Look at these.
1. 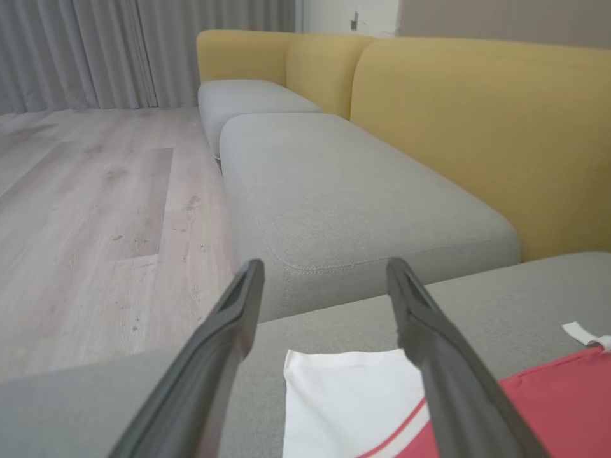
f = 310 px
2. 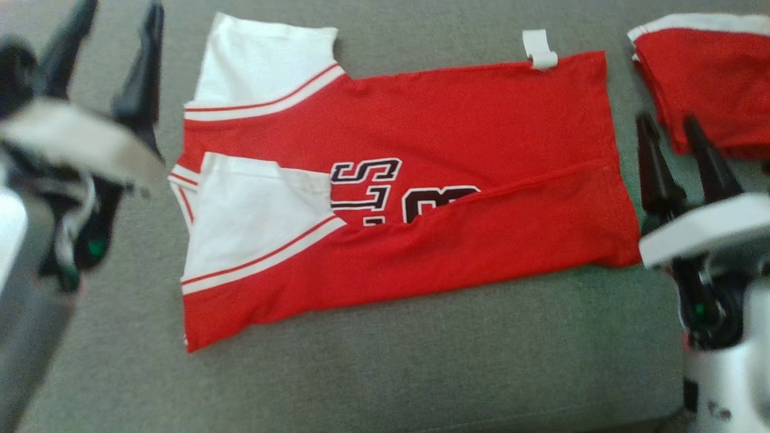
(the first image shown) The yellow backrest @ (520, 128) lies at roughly 66 cm from the camera.
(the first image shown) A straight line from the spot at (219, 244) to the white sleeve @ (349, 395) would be 93 cm long.
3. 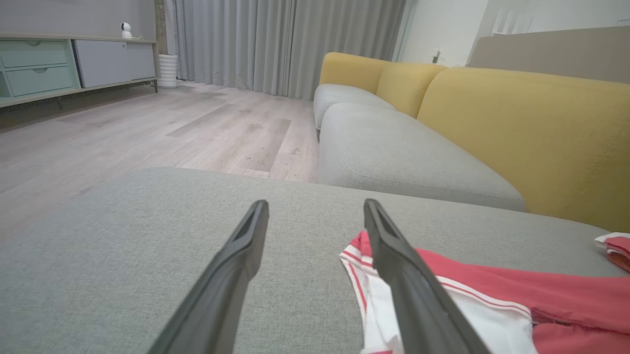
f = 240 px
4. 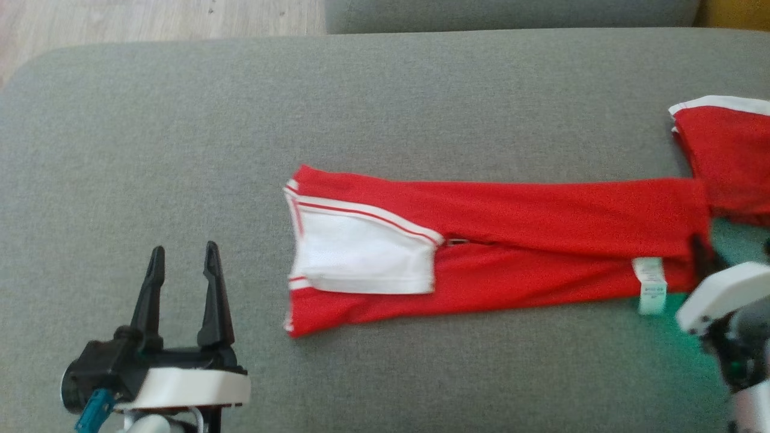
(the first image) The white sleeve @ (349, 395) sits 27 cm from the camera.
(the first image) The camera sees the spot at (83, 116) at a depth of 269 cm.
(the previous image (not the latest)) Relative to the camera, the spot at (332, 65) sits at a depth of 261 cm.
